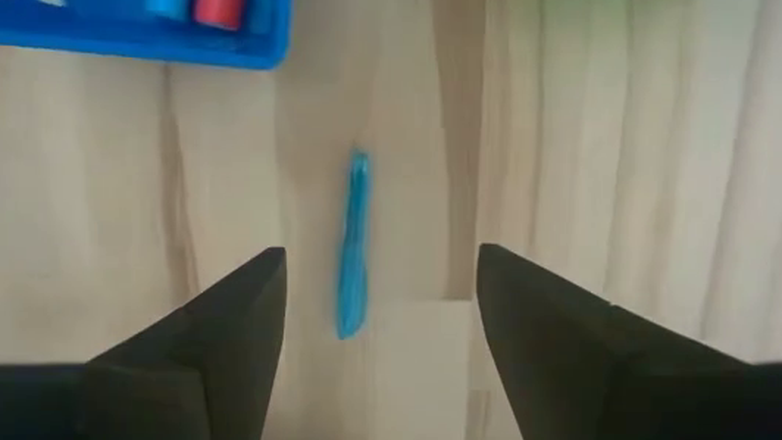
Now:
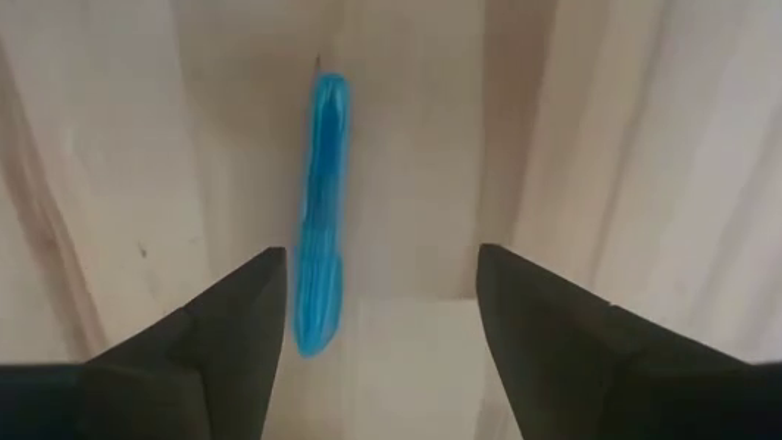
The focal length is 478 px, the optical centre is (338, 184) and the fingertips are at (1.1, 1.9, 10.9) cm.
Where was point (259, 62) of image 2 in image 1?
[321, 144]
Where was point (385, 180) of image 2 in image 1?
[394, 213]
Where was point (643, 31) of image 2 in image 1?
[534, 123]
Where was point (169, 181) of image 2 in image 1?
[262, 214]
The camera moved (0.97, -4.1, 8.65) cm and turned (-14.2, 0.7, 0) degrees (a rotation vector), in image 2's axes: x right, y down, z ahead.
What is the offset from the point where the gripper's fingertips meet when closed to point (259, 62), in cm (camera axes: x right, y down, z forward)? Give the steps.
In image 1: (321, 144)
Lens distortion: small
Corrected for the turn = (321, 144) rotated by (14.2, -0.7, 0) degrees = (314, 20)
Parallax in x = 314 - 259 = 55 px
Pixels from centre = 314 - 338 = -24 px
Depth = (focal length * move right - pixels from centre * move ahead) / parallax = (478 * 0.97 - (-24) * 8.65) / 55 = (463.66 - (-207.6)) / 55 = 671.26 / 55 = 12.2 cm
Right of the camera = (x - centre x) * depth / focal length = (259 - 338) * 12.2 / 478 = -2.0 cm
Down from the camera = (y - centre y) * depth / focal length = (62 - 184) * 12.2 / 478 = -3.1 cm
From the fingertips = (right, down, depth) - fingertips = (-2.0, -3.1, 12.2) - (1.1, 1.9, 10.9) = (-3.1, -5.0, 1.3) cm
Between the fingers? no
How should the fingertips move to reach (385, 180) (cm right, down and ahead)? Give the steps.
In image 1: (394, 213)
Lens distortion: small
Corrected for the turn = (394, 213) rotated by (14.2, -0.7, 0) degrees = (389, 93)
Parallax in y = 93 - 180 = -87 px
Pixels from centre = 93 - 184 = -91 px
Depth = (focal length * move down - pixels from centre * move ahead) / parallax = (478 * (-4.1) - (-91) * 8.65) / (-87) = (-1959.8 - (-787.15)) / (-87) = -1172.65 / (-87) = 13.5 cm
Right of the camera = (x - centre x) * depth / focal length = (385 - 338) * 13.5 / 478 = 1.3 cm
Down from the camera = (y - centre y) * depth / focal length = (180 - 184) * 13.5 / 478 = -0.1 cm
From the fingertips = (right, down, depth) - fingertips = (1.3, -0.1, 13.5) - (1.1, 1.9, 10.9) = (0.2, -2.0, 2.6) cm
Between the fingers? no
